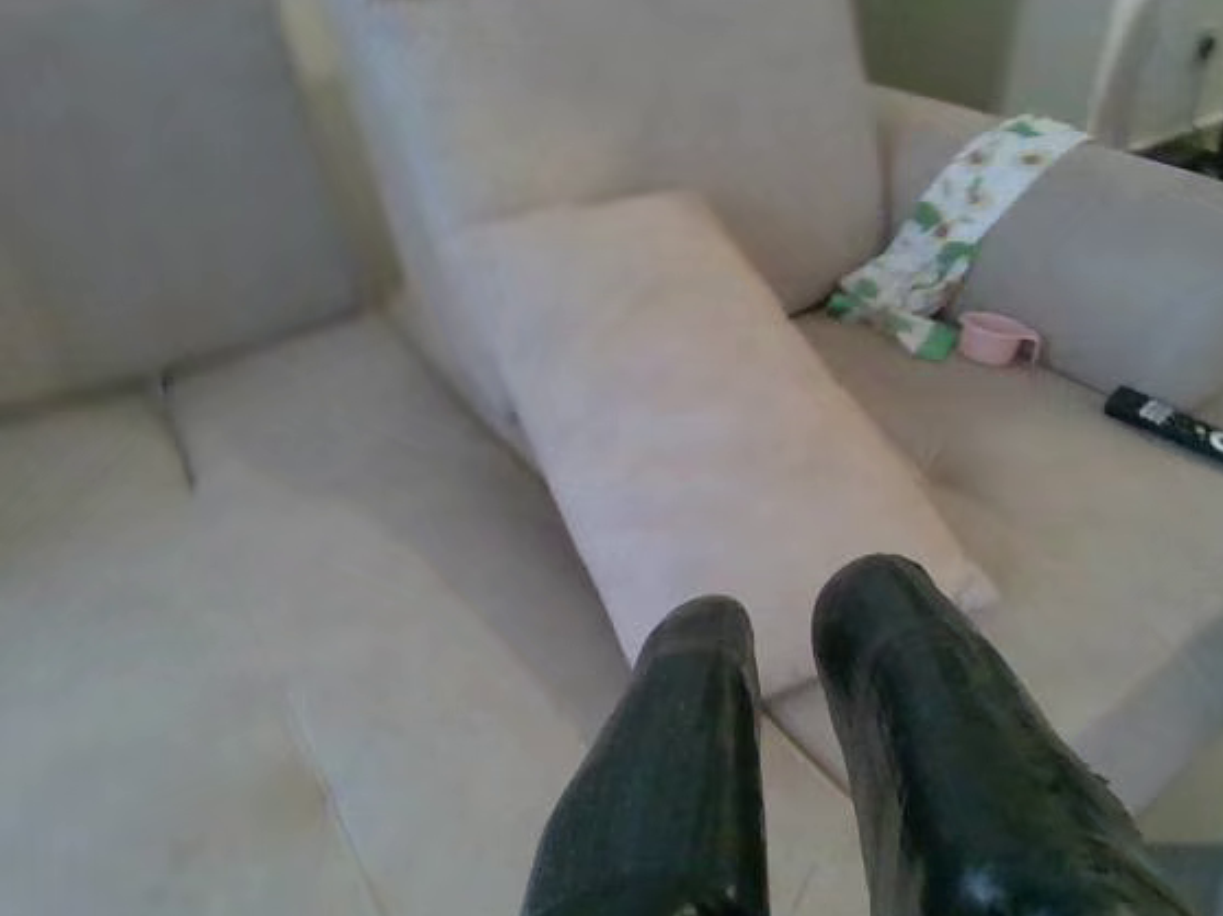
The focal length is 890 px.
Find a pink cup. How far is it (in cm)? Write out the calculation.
Pixel: (1000, 334)
Endpoints: (959, 334), (1040, 346)
Span in pixels = sqrt((1040 - 959)**2 + (346 - 334)**2) = 82 px
True span ~ 9.1 cm
Distance from the camera = focal length * true span / span in pixels = 890 * 9.1 / 82 = 98.8 cm
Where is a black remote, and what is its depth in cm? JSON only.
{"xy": [1191, 430], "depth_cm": 89.9}
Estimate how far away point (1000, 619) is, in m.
0.738
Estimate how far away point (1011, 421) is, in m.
0.932
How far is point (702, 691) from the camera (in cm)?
7.6
